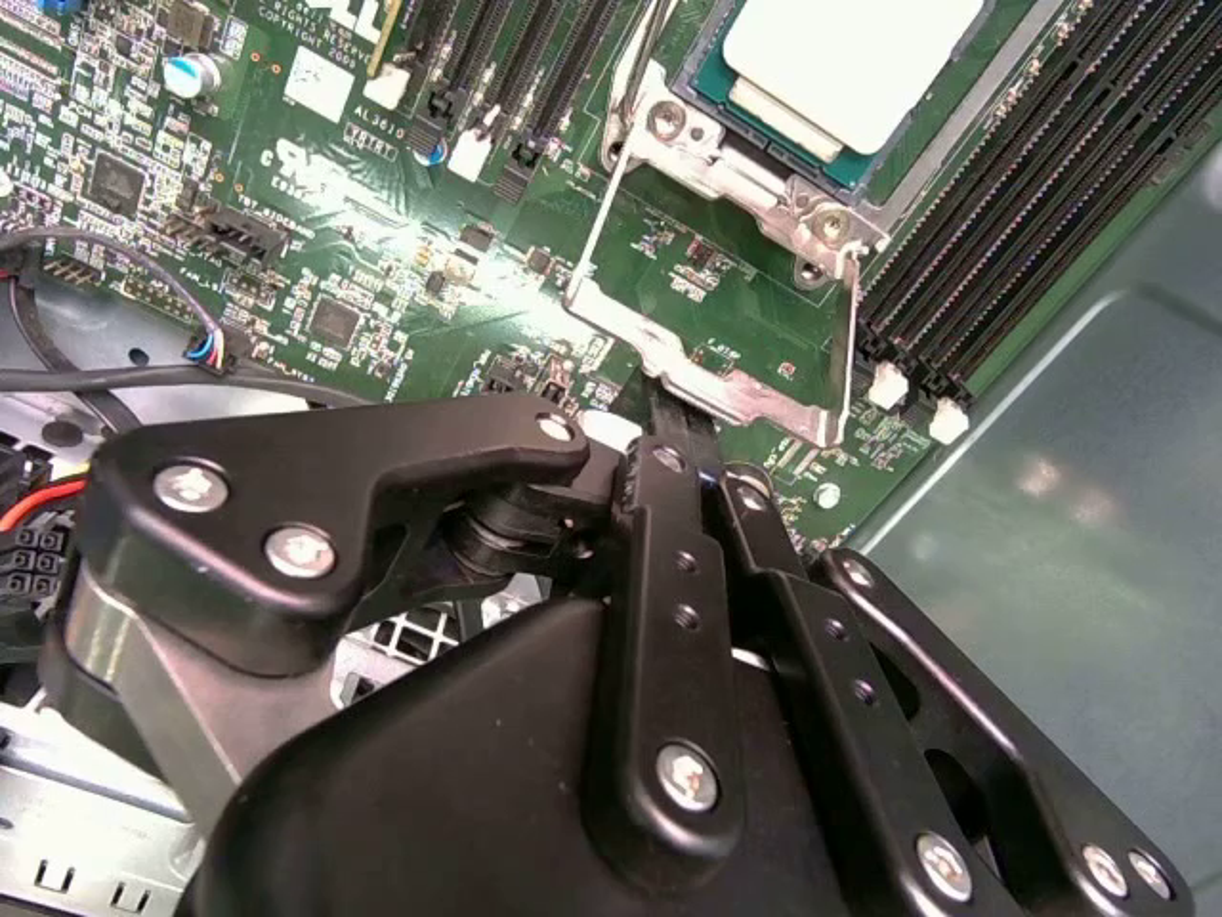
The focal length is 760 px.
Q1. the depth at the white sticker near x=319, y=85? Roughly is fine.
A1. 17cm

